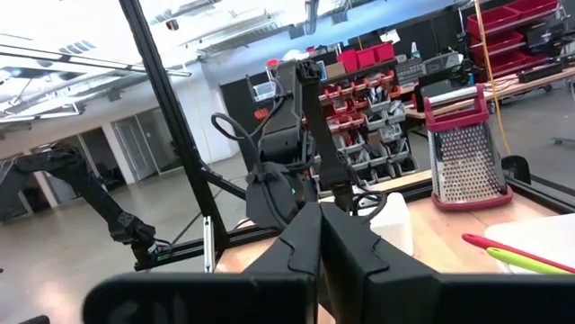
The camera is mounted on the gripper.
From where this photo was taken, how far away is the spot at 13,53? around 11.9 ft
How far would I have to move to get from the spot at 349,67 to the spot at 540,40 in a straight line? around 10.2 ft
How far back from the lens is the spot at 349,67? around 7.2 ft
The spot at 466,182 — depth? around 2.0 ft
